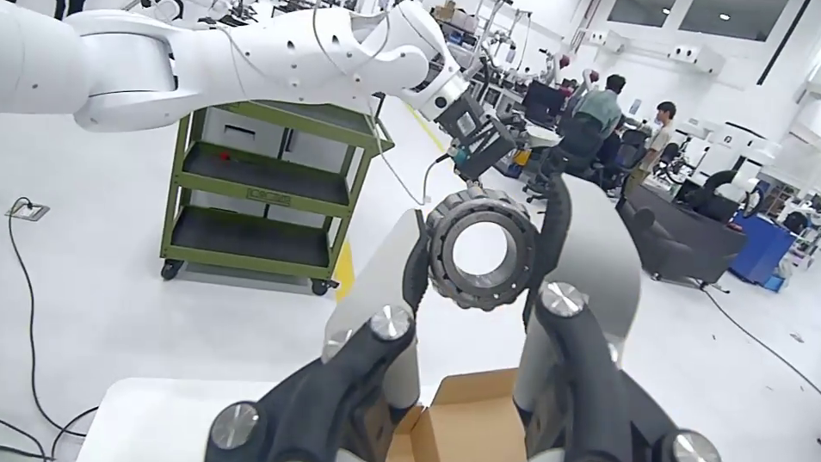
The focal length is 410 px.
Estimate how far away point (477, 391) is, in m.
0.666
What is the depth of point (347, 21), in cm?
47.5
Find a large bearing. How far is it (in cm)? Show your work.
Position in the image: (470, 207)
Edge pixels: (481, 190), (481, 309)
Span in pixels = 309 - 190 = 119 px
True span: about 3.7 cm
Distance = focal length * true span / span in pixels = 410 * 3.7 / 119 = 12.7 cm
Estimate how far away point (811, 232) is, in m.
5.104
